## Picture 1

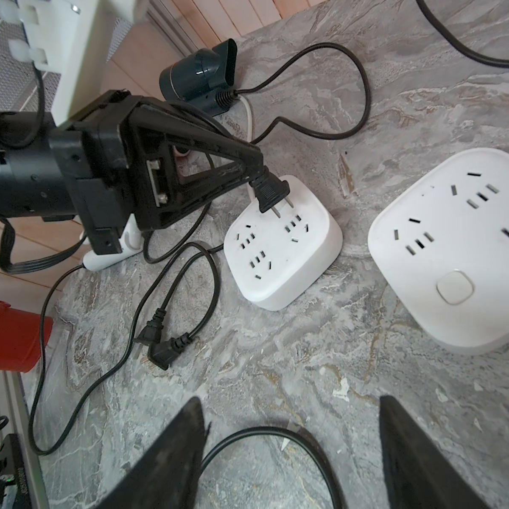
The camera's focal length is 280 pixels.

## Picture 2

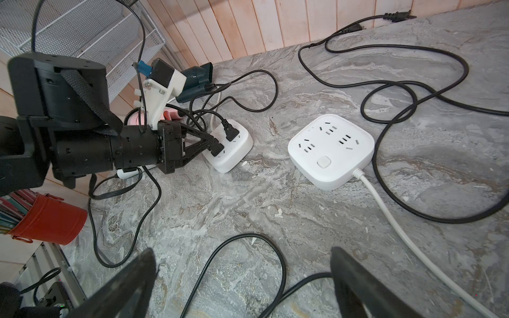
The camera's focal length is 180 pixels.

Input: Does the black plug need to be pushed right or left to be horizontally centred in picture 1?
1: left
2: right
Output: 2
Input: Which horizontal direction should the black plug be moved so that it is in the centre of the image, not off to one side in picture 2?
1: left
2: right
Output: 1
